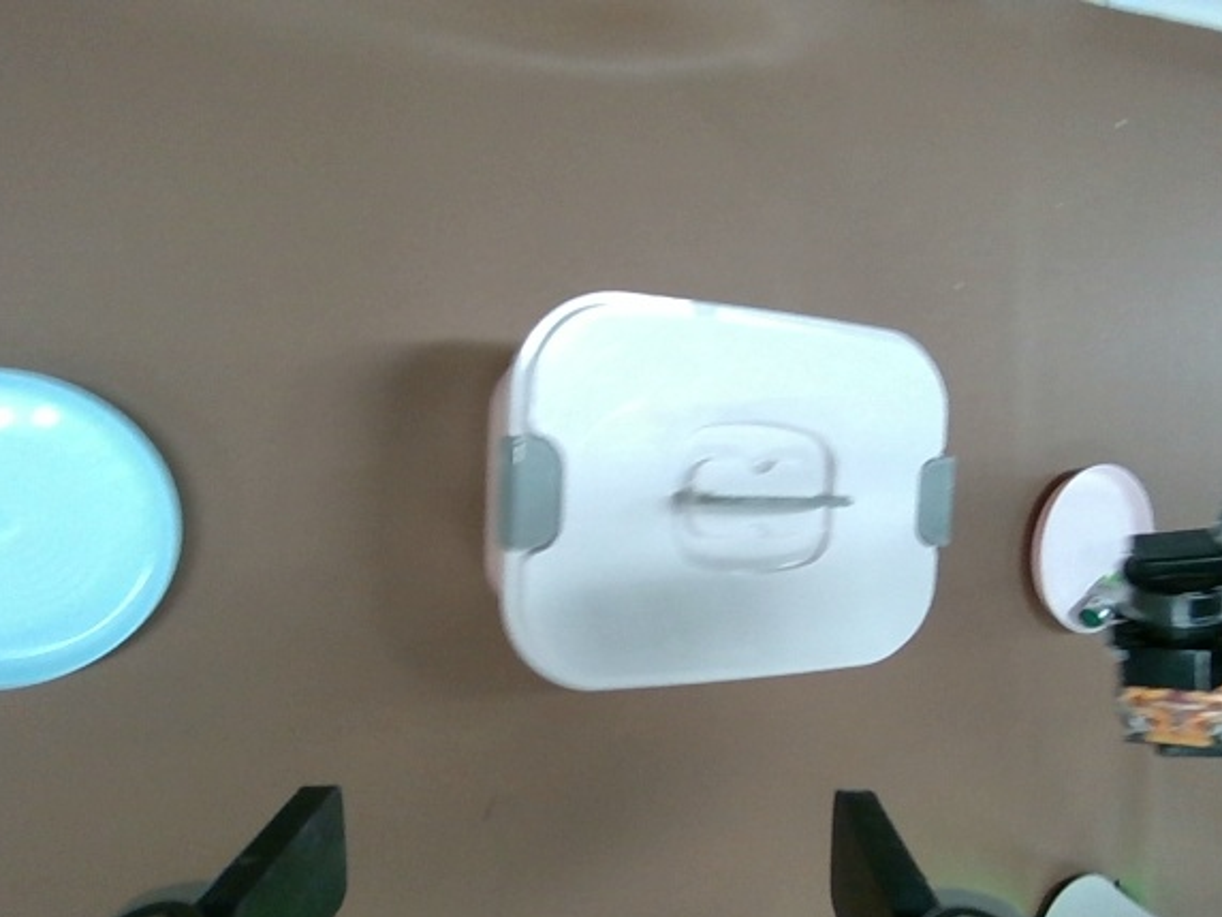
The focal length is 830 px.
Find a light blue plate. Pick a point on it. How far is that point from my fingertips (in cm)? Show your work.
Where the fingertips would meet: pixel (587, 835), depth ≈ 16.4 cm
Light blue plate: pixel (65, 507), depth ≈ 49.9 cm
Ahead = object depth - fingertip depth = 49.9 - 16.4 = 33.5 cm
Right of the fingertips ≈ -33.9 cm
Down from the fingertips ≈ -7.1 cm
Distance = √(ahead² + right² + down²) = √(33.5² + (-33.9)² + (-7.1)²) = 48.2 cm
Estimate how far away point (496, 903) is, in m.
0.65
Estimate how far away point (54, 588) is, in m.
0.50
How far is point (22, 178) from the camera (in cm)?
47.9
